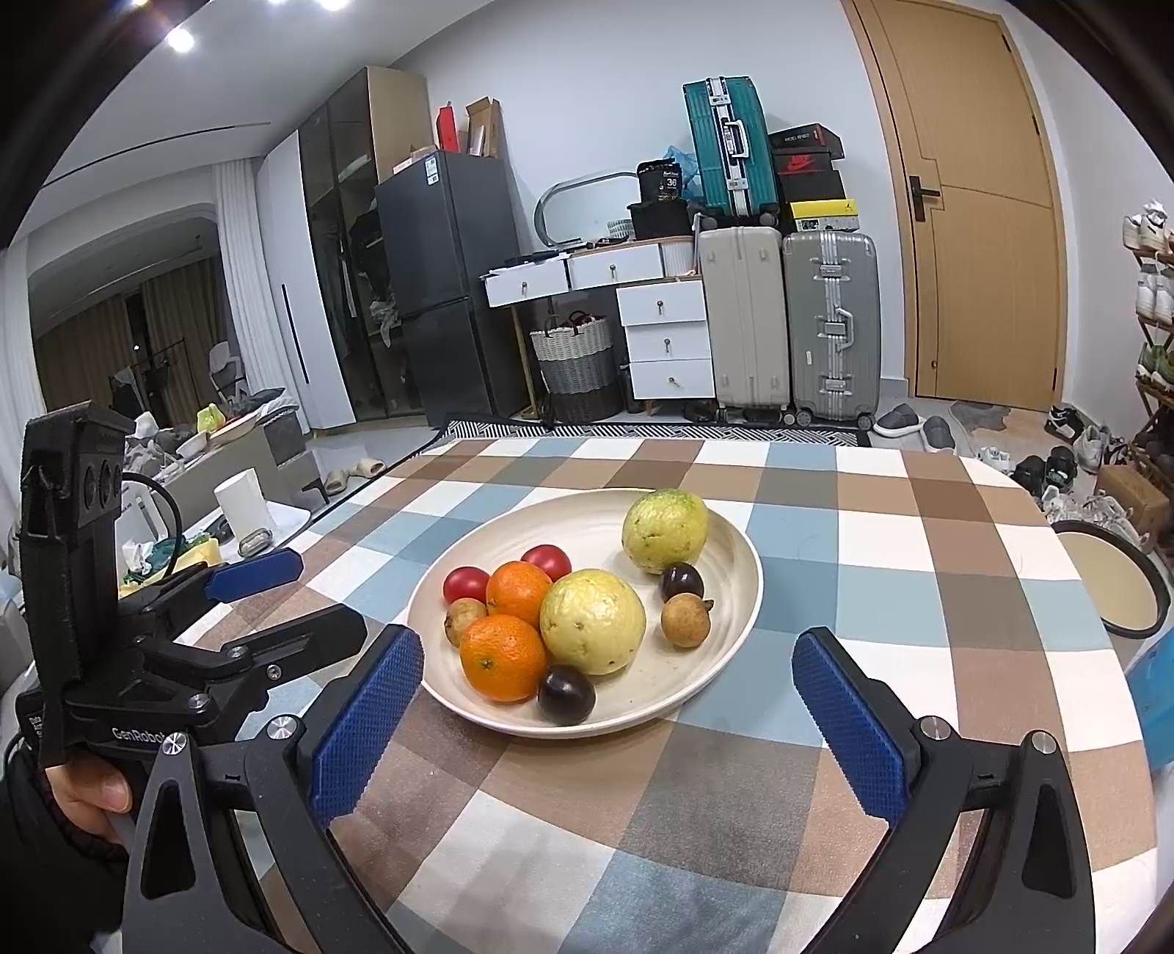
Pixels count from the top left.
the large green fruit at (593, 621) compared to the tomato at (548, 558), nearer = large green fruit
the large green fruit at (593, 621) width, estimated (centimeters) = 5
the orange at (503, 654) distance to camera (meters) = 0.21
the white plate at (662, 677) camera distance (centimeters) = 22
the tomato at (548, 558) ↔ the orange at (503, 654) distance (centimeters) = 8
